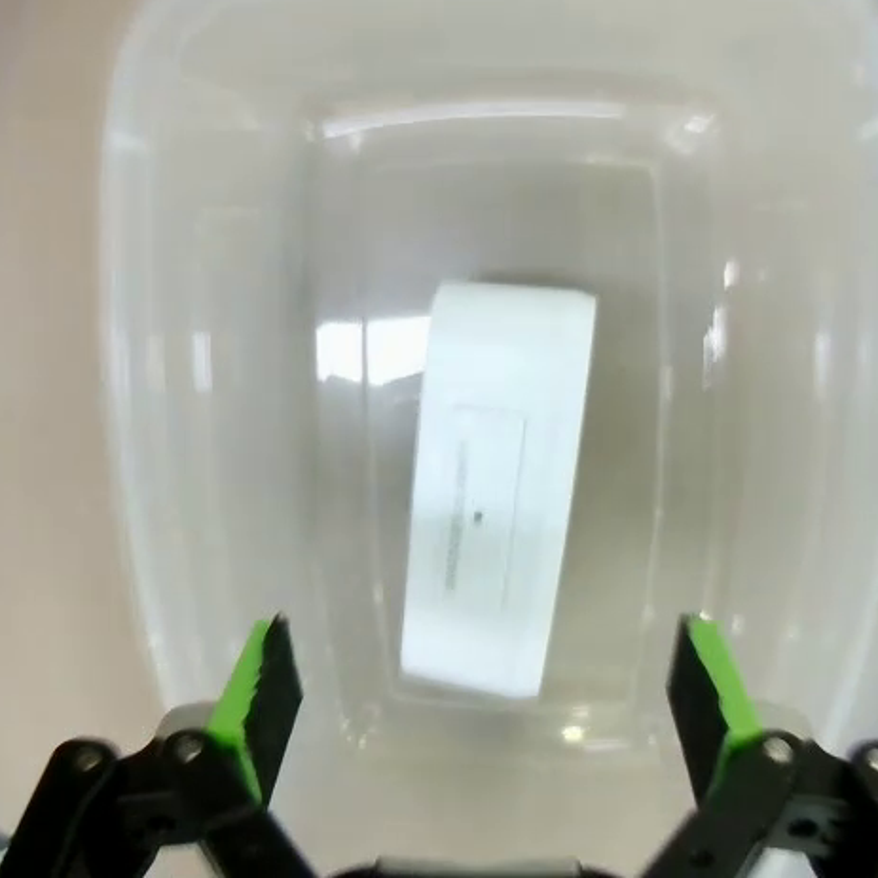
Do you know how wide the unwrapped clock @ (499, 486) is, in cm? 4.8
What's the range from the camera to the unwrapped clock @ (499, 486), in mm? 203
